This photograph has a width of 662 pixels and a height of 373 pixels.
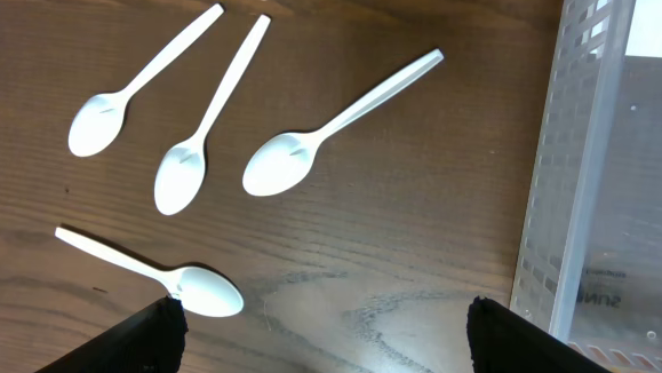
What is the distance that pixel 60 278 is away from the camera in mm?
307

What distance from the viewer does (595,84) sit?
6.66 inches

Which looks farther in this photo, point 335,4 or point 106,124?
point 106,124

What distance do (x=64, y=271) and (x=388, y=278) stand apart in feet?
0.884

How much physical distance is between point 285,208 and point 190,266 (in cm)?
9.1

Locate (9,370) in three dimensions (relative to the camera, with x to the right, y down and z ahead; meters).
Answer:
(-0.287, 0.164, 0.321)

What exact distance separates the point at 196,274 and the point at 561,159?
0.264 m

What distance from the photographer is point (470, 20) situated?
25.1 cm

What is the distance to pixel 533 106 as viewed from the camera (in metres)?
0.251

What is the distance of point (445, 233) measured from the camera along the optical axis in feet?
0.868

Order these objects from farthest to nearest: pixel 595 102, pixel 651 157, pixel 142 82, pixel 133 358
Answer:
pixel 142 82 → pixel 651 157 → pixel 595 102 → pixel 133 358

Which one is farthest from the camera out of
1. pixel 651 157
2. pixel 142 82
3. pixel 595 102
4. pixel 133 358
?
pixel 142 82

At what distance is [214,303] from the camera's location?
11.38 inches

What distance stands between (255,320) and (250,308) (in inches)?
0.42

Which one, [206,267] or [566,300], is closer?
[566,300]

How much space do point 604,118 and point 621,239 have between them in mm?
127

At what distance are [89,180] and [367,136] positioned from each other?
0.743 ft

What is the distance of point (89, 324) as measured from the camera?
307 mm

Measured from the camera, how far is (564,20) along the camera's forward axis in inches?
9.47

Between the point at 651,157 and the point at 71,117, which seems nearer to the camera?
the point at 651,157

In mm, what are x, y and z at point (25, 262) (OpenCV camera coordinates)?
(-263, 65, 310)

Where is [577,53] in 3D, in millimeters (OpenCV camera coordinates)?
(142, -77, 215)

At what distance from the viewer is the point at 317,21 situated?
0.263 meters
